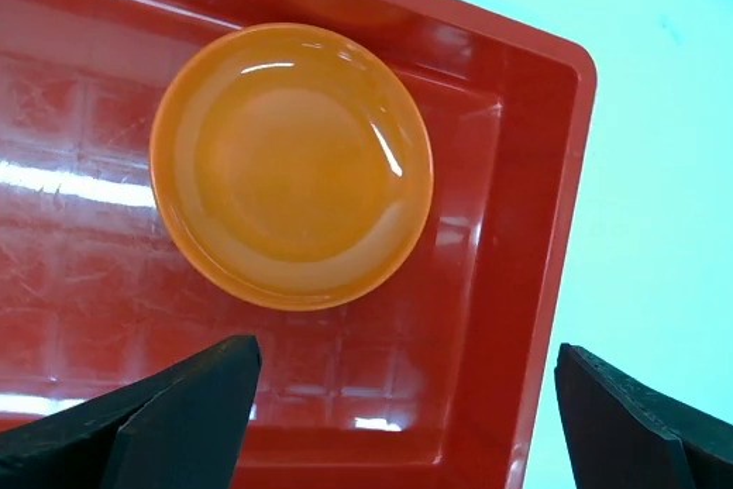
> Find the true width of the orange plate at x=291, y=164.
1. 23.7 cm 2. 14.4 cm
2
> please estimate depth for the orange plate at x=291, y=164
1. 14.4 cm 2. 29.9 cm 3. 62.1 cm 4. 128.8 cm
2
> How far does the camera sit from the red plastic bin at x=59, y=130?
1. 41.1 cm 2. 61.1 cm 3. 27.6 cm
3
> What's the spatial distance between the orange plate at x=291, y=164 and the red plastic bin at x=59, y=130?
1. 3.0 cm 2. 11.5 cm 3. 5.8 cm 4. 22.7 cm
2
